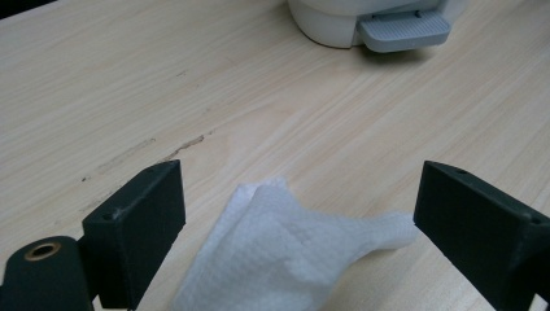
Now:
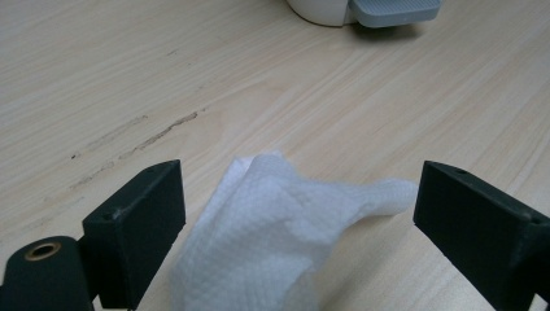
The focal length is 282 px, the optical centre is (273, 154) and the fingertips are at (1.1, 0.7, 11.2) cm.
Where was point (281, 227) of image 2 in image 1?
[280, 266]
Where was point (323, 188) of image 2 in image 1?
[324, 225]
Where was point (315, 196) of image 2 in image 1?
[316, 234]
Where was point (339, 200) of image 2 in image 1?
[339, 239]
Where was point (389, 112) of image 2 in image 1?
[396, 137]
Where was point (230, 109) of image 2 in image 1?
[236, 133]
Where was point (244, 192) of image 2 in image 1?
[245, 228]
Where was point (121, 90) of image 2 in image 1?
[131, 111]
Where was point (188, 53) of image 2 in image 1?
[197, 74]
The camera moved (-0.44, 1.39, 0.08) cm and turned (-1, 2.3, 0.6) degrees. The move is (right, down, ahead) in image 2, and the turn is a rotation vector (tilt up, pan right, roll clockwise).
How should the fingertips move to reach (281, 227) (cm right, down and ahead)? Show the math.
Same point in image 1: (280, 266)
Lens distortion: small
Corrected for the turn = (280, 266) rotated by (1, -2.3, -0.6) degrees = (270, 260)
Parallax in y = 260 − 227 = 33 px
Pixels from centre = 260 − 154 = 106 px
Depth = (focal length × move down − pixels from centre × move ahead) / parallax = (282 × 1.39 − 106 × 0.08) / 33 = (391.98 − 8.48) / 33 = 383.5 / 33 = 11.6 cm
Right of the camera = (x − centre x) × depth / focal length = (281 − 273) × 11.6 / 282 = 0.3 cm
Down from the camera = (y − centre y) × depth / focal length = (227 − 154) × 11.6 / 282 = 3.0 cm
Offset = (right, down, depth) − fingertips = (0.3, 3.0, 11.6) − (1.1, 0.7, 11.2) = (-0.8, 2.3, 0.4) cm
Between the fingers? no
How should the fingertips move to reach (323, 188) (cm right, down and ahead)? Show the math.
Same point in image 1: (324, 225)
Lens distortion: small
Corrected for the turn = (324, 225) rotated by (1, -2.3, -0.6) degrees = (313, 219)
Parallax in y = 219 − 188 = 31 px
Pixels from centre = 219 − 154 = 65 px
Depth = (focal length × move down − pixels from centre × move ahead) / parallax = (282 × 1.39 − 65 × 0.08) / 31 = (391.98 − 5.2) / 31 = 386.78 / 31 = 12.5 cm
Right of the camera = (x − centre x) × depth / focal length = (323 − 273) × 12.5 / 282 = 2.2 cm
Down from the camera = (y − centre y) × depth / focal length = (188 − 154) × 12.5 / 282 = 1.5 cm
Offset = (right, down, depth) − fingertips = (2.2, 1.5, 12.5) − (1.1, 0.7, 11.2) = (1.1, 0.8, 1.3) cm
Between the fingers? maybe
